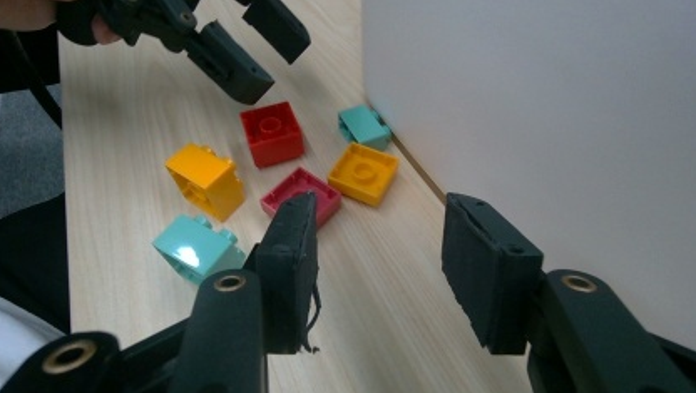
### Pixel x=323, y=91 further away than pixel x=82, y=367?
Yep

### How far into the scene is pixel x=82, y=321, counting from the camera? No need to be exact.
Along the camera's viewing axis, pixel x=82, y=321 is 7in out.

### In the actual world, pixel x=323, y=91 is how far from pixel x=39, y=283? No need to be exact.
Pixel x=323, y=91 and pixel x=39, y=283 sit about 9in from each other.

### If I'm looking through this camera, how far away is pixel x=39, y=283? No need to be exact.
The estimated depth of pixel x=39, y=283 from the camera is 10in.

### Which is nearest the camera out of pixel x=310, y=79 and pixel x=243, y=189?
Comparing pixel x=310, y=79 and pixel x=243, y=189, the smaller distance from the camera belongs to pixel x=243, y=189.

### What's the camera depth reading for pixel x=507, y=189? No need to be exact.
Relative to the camera, pixel x=507, y=189 sits at a depth of 6in.

